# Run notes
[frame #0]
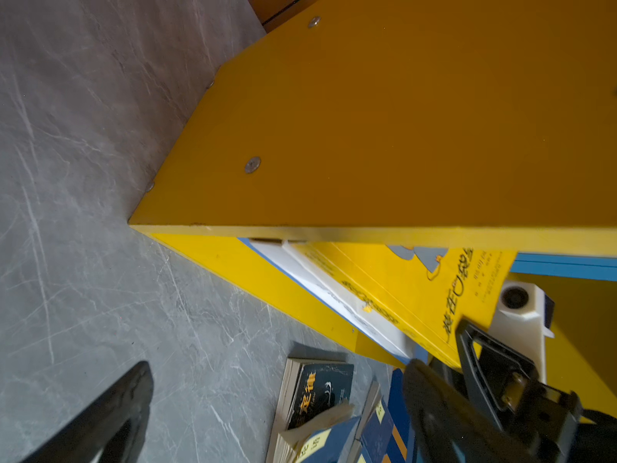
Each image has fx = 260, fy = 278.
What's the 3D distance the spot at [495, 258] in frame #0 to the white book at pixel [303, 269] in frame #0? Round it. 7 in.
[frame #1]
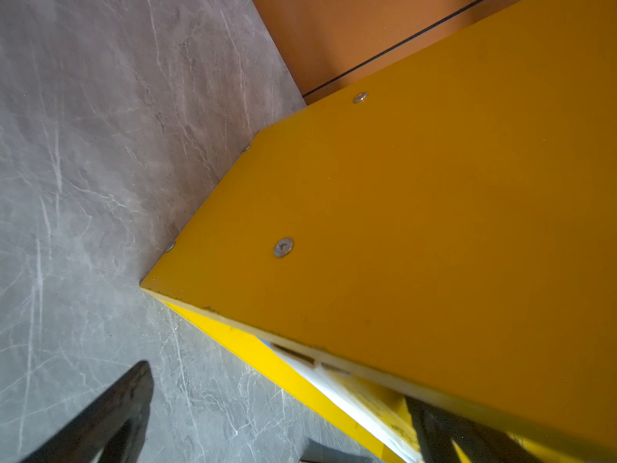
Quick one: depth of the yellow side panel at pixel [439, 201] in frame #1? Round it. 4 in.
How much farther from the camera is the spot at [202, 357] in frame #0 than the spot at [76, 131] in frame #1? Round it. 4 in.
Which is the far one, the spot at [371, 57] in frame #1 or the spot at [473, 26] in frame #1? The spot at [371, 57] in frame #1.
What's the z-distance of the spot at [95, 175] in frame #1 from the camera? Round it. 7 in.
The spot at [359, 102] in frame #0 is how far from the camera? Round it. 5 in.
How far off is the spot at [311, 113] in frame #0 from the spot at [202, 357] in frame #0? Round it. 10 in.
